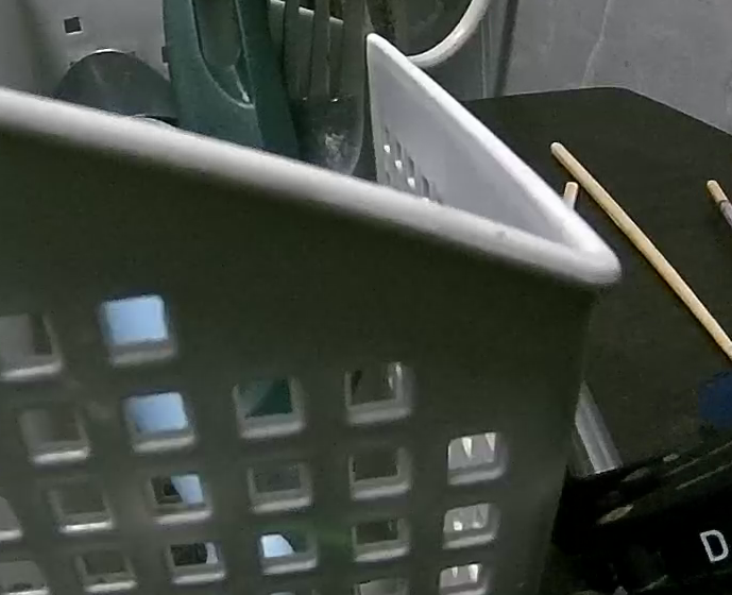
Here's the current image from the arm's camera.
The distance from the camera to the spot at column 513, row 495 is 8cm.
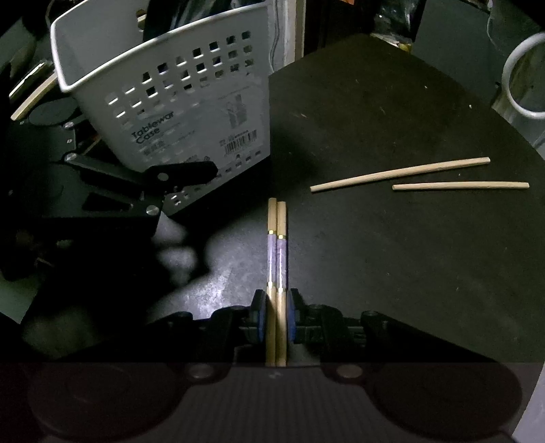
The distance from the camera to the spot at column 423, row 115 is 25cm.
